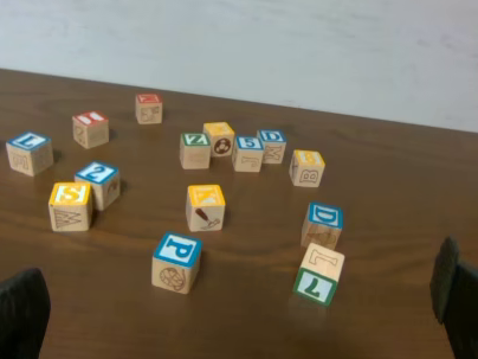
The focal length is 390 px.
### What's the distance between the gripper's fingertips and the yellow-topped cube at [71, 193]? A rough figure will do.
About 11 in.

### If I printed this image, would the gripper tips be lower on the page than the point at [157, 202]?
Yes.

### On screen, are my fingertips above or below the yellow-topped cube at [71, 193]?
Below.

